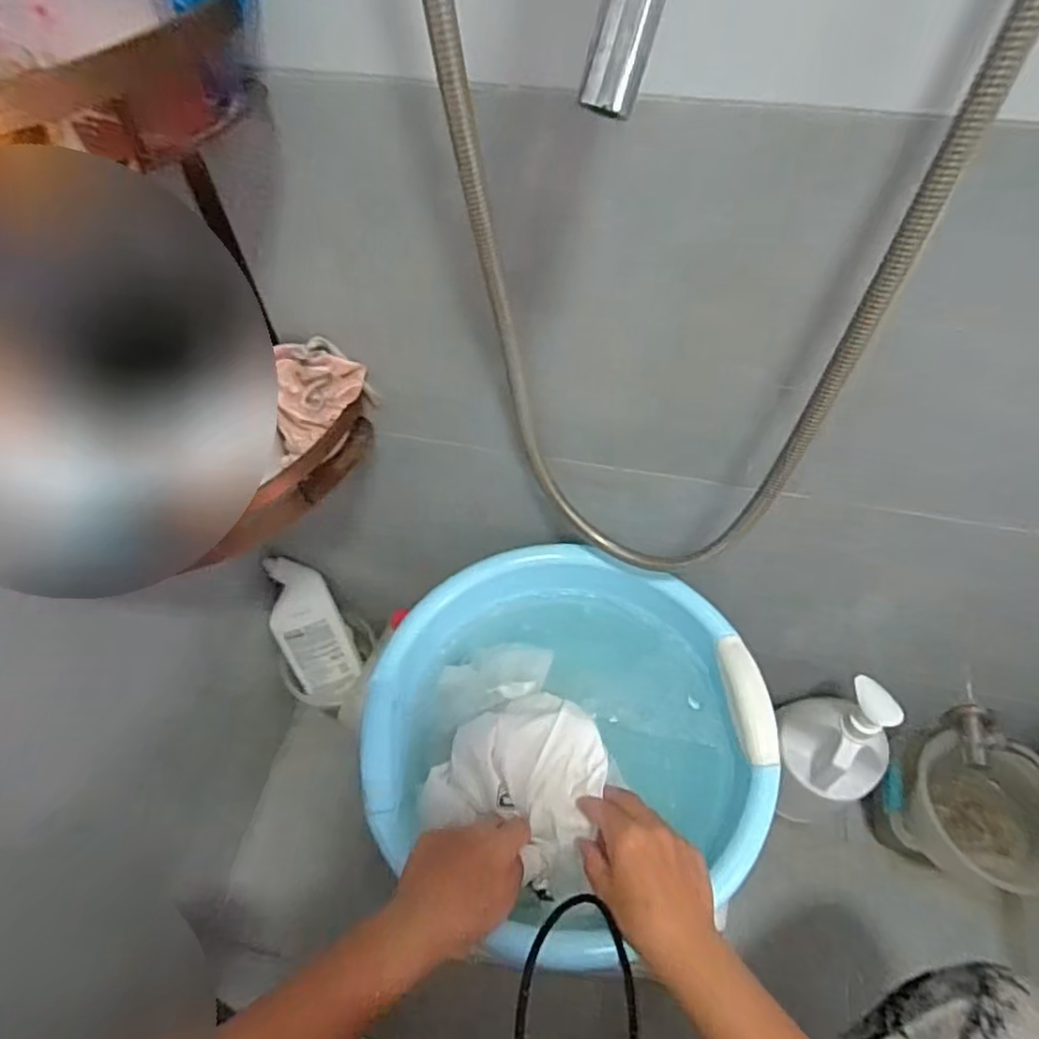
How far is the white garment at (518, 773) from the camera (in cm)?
61.3
